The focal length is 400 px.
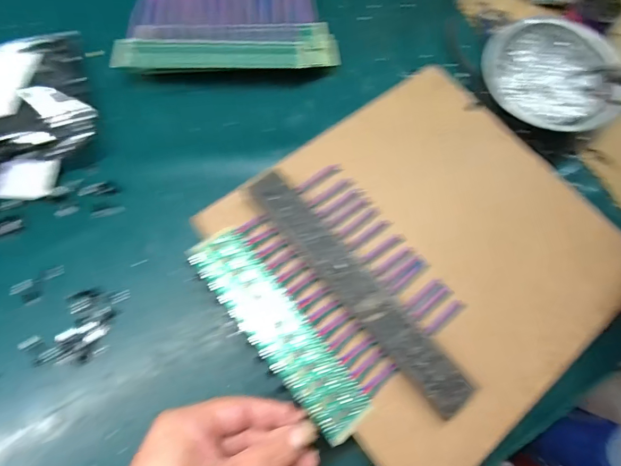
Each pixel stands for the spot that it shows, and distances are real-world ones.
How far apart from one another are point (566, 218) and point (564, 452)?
2.259ft

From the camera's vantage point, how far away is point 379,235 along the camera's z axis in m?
0.302

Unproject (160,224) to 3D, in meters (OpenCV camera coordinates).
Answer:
(-0.120, -0.007, 0.341)

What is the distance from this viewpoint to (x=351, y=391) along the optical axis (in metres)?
0.264

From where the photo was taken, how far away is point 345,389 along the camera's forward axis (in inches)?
10.40

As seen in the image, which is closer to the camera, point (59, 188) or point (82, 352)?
point (82, 352)

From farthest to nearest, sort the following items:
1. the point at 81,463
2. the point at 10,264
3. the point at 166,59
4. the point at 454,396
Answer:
1. the point at 166,59
2. the point at 10,264
3. the point at 81,463
4. the point at 454,396

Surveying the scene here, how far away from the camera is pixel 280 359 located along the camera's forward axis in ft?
0.885

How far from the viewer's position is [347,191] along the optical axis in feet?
1.039

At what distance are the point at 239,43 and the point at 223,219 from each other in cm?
18.4

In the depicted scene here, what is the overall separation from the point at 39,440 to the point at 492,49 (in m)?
0.480

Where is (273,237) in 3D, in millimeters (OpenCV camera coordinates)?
(-26, 4, 301)

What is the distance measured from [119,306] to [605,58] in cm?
48.9

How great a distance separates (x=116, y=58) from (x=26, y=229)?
0.532 feet

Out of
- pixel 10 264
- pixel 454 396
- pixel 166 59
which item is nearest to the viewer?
pixel 454 396

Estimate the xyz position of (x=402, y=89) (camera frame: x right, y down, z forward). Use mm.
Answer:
(85, -130, 354)

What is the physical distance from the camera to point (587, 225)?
290 millimetres

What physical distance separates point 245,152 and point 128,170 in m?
0.098

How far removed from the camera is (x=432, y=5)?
0.435 meters

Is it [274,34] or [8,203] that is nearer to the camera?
[8,203]

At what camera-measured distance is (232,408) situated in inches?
9.82

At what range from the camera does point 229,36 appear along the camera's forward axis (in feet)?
1.267

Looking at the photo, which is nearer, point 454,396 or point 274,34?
point 454,396
